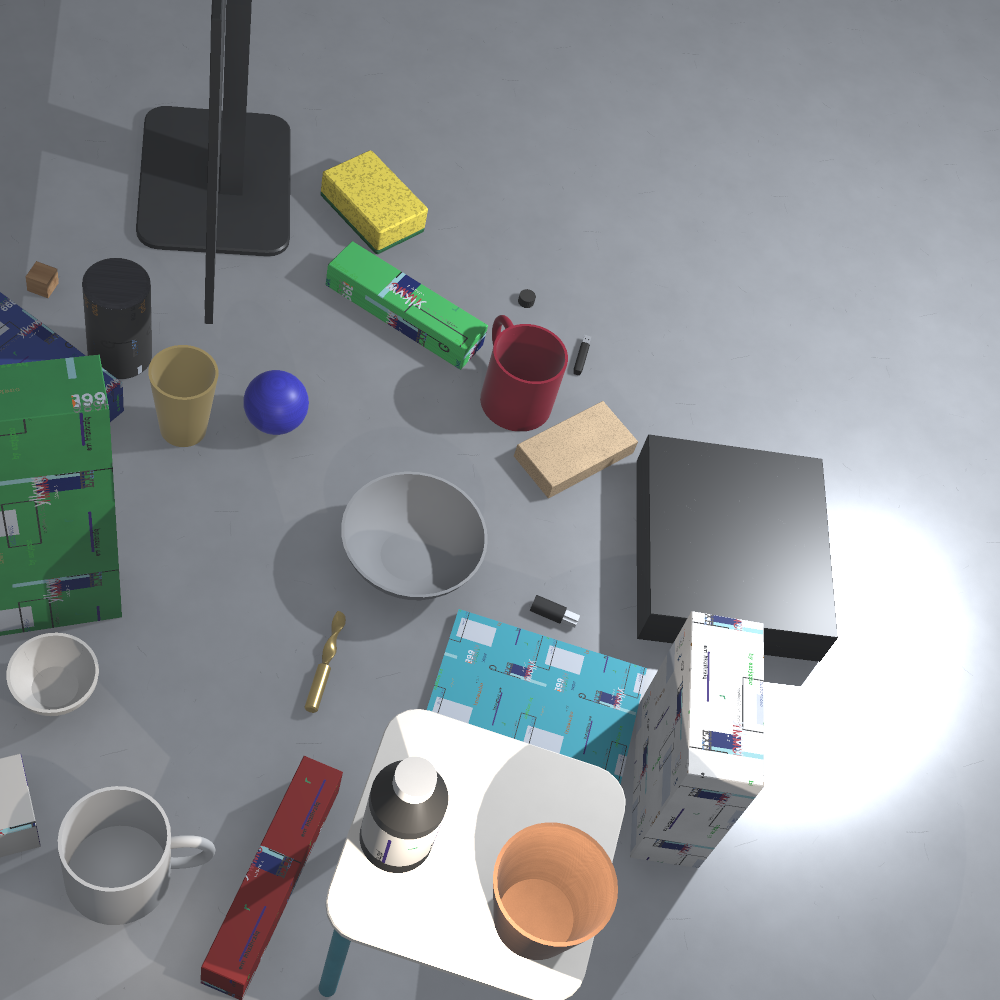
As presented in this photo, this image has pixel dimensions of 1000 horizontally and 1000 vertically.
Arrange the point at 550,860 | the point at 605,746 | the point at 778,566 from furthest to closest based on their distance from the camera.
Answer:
the point at 778,566 > the point at 605,746 > the point at 550,860

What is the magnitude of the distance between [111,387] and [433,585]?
0.378 m

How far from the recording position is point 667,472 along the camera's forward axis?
160.4cm

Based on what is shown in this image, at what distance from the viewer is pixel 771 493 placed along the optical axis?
5.290 feet

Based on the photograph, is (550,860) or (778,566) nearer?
(550,860)

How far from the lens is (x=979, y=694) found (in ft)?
5.200

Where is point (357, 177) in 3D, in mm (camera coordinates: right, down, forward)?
(-164, -371, 1776)

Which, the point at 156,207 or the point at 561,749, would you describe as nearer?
the point at 561,749

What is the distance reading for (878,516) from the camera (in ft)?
5.537

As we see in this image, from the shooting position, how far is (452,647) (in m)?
1.497

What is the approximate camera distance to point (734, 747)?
4.205 ft

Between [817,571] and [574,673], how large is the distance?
275 millimetres

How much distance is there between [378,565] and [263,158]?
557mm

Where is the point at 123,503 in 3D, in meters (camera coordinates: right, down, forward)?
(-0.374, 0.003, 1.533)

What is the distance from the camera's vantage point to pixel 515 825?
3.939 ft

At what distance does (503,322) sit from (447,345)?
71mm

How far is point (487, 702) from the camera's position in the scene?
4.827ft
